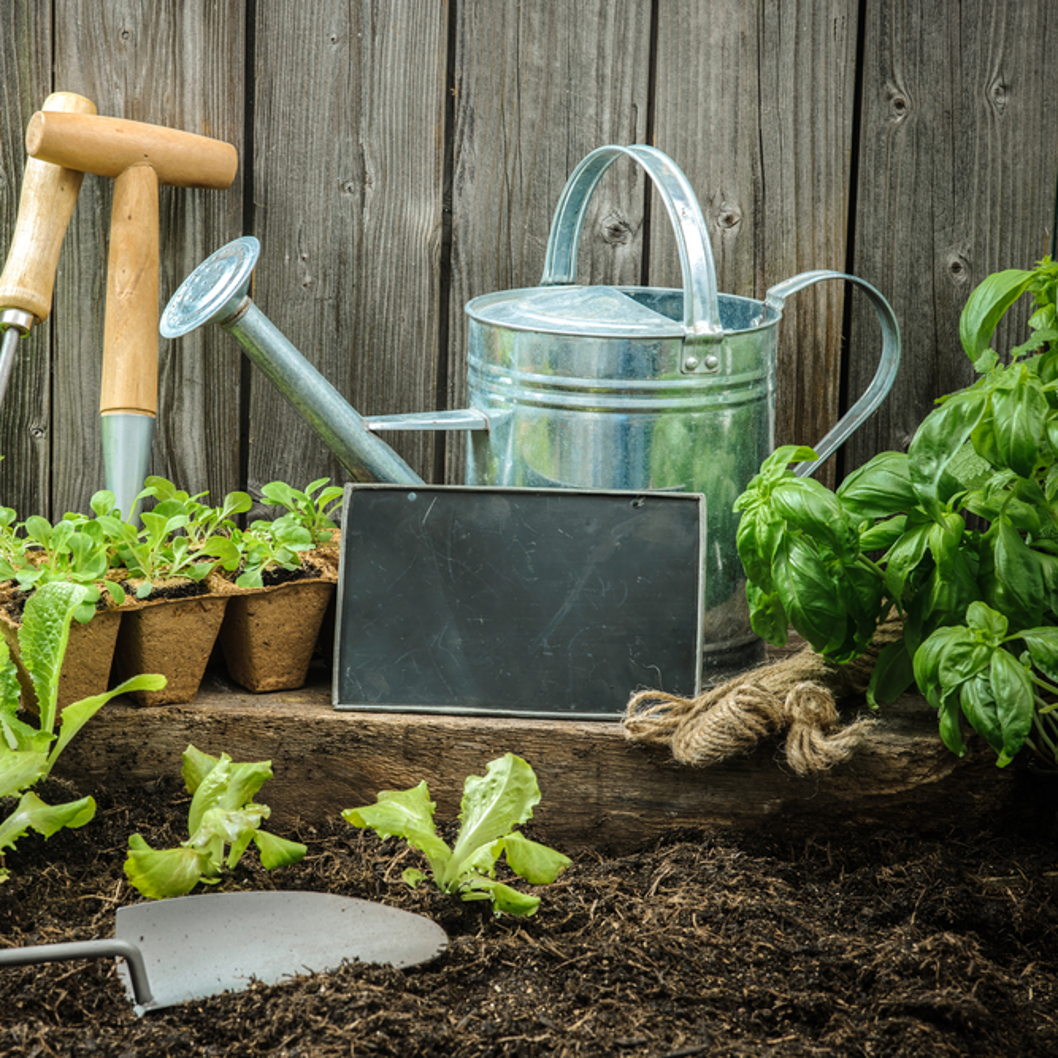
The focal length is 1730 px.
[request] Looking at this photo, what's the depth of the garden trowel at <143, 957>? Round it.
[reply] Approx. 28 inches.
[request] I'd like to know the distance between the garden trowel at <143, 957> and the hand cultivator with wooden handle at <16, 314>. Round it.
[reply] Approx. 15 inches.
